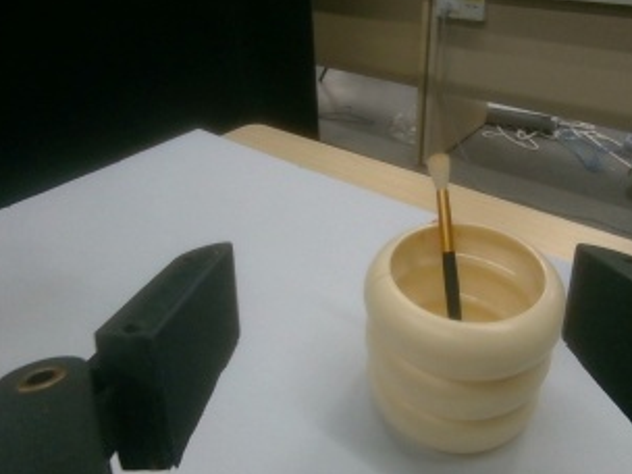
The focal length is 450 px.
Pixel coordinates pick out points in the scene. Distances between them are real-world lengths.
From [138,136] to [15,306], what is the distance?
837 millimetres

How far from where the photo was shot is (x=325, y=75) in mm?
2768

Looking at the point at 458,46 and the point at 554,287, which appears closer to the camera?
the point at 554,287

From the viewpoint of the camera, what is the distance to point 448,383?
8.32 inches

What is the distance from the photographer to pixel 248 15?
4.050ft

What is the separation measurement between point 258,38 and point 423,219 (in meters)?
1.05

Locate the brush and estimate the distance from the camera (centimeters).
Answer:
(445, 246), 25.4 centimeters

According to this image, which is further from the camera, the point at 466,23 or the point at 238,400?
the point at 466,23

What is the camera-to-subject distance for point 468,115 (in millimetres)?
1947

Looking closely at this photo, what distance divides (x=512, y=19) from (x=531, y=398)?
1.45 m

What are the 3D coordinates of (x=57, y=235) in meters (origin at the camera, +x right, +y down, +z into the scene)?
(-0.243, -0.001, 0.451)

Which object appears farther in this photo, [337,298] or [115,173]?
[115,173]

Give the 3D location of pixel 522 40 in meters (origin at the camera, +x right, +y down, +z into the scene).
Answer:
(0.654, -0.622, 1.366)

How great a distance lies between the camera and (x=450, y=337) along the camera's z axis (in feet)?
0.64

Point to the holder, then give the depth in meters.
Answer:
(462, 335), 0.194 meters

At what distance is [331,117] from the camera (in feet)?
7.50

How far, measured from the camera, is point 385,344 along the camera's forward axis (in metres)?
0.23

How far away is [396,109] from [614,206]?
1.14 m

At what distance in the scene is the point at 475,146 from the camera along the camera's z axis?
6.451 ft
